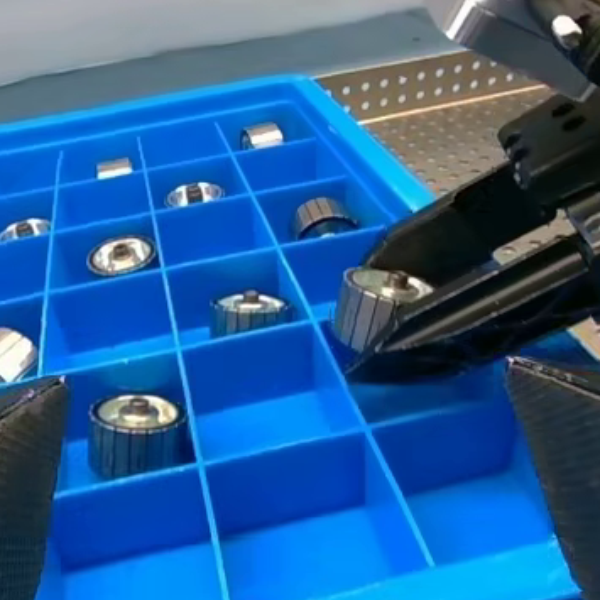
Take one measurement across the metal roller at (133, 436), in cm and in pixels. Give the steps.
True size ≈ 3.2 cm
Edges: (90, 436), (185, 436)
Size in pixels = 185 - 90 = 95 px
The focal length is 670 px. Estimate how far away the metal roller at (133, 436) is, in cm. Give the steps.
Distance from the camera = focal length * true size / size in pixels = 670 * 3.2 / 95 = 22.6 cm
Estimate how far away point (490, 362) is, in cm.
19.5
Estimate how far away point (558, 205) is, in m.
0.174
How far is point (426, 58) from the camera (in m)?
0.495
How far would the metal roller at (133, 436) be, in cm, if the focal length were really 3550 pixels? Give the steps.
Distance from the camera = focal length * true size / size in pixels = 3550 * 3.2 / 95 = 119.6 cm
